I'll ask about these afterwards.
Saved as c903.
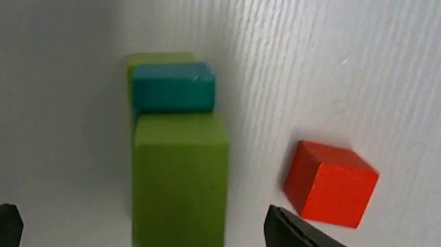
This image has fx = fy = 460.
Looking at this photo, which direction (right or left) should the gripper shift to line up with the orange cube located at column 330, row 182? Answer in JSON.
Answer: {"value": "right"}
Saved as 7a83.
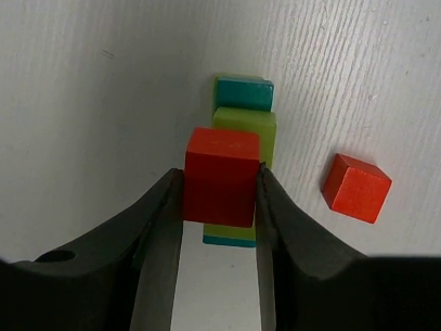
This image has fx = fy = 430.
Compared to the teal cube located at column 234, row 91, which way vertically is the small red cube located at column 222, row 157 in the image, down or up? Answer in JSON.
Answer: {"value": "down"}
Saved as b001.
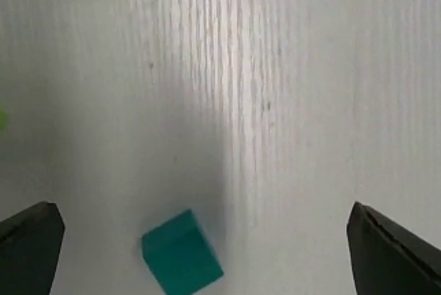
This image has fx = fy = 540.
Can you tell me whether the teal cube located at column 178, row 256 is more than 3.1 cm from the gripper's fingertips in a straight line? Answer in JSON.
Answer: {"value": true}
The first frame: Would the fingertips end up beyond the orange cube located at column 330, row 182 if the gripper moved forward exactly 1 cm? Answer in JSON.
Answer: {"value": false}
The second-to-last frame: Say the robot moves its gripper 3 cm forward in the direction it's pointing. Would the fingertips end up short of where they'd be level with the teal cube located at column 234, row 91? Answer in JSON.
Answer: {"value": true}
